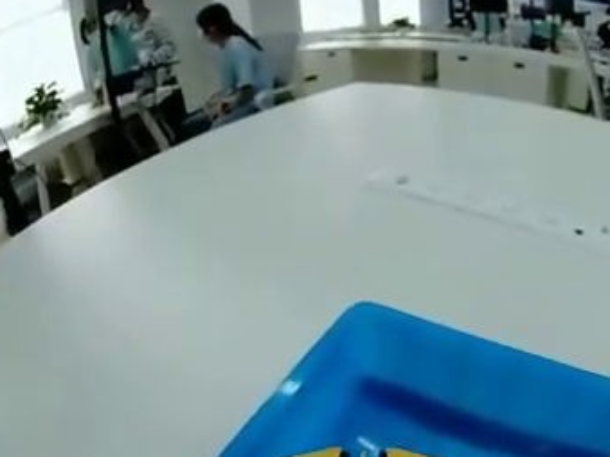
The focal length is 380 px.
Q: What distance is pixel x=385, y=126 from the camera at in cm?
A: Close to 61.4 cm.
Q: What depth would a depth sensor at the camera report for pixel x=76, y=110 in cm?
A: About 248.3 cm.
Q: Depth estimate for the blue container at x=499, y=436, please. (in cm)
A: The depth is 14.8 cm.
